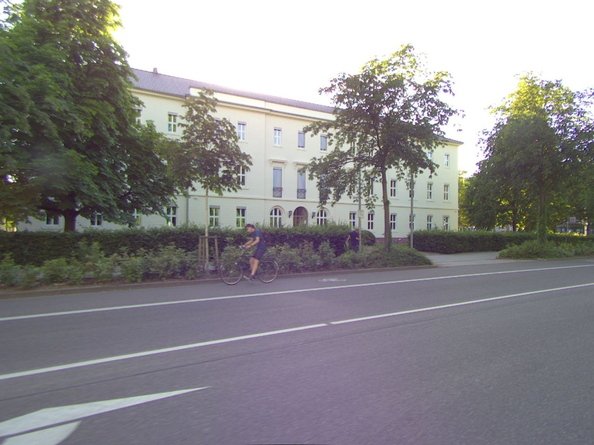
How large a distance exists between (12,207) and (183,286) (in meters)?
8.94

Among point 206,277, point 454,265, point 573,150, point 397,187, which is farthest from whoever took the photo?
point 397,187

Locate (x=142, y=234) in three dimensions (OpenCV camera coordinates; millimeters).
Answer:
(-6830, 523, 16004)

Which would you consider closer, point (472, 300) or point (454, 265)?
point (472, 300)

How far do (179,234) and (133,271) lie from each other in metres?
6.29

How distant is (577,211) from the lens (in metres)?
39.5

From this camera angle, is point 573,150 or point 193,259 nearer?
point 193,259

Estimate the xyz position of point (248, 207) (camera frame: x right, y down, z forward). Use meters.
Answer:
(-4.79, -1.42, 35.80)

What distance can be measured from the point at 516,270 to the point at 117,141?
65.0ft

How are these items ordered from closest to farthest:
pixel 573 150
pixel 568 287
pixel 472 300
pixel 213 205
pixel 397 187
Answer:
pixel 472 300
pixel 568 287
pixel 573 150
pixel 213 205
pixel 397 187

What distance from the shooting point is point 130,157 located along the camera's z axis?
19.4m

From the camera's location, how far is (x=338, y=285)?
31.9 feet

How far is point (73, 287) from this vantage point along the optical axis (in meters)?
9.39

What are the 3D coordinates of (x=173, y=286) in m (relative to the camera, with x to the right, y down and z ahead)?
(-3.39, 1.68, 9.94)

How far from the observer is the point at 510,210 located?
38.1 m

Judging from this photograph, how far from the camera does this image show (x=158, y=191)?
23077 mm

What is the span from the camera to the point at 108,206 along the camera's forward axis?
19219 mm

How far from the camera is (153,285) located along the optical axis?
10071mm

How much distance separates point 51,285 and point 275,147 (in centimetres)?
2975

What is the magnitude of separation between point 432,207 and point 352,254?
116 feet

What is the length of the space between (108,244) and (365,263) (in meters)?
11.0

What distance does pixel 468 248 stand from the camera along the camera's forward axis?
29.0 meters

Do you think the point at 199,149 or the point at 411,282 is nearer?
the point at 411,282
